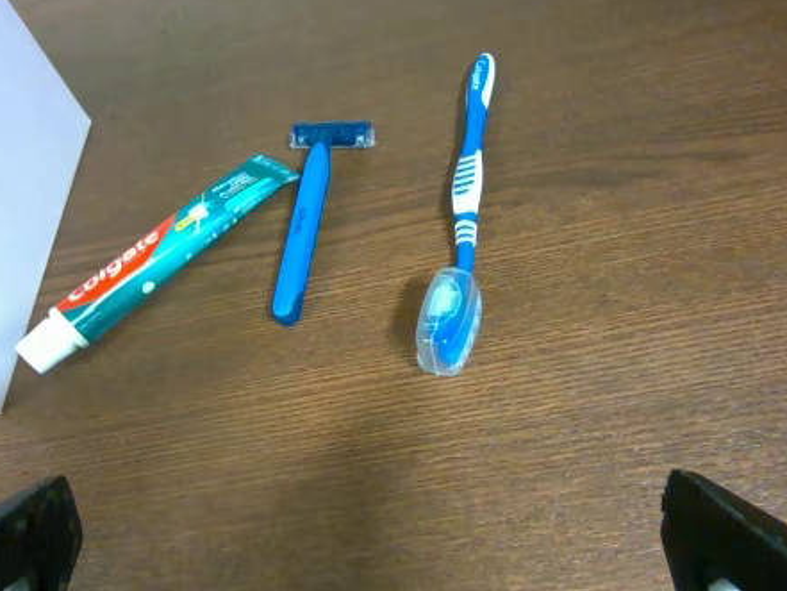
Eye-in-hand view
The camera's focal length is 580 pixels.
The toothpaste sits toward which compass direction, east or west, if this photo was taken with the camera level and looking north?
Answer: west
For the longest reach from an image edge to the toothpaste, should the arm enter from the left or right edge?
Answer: right
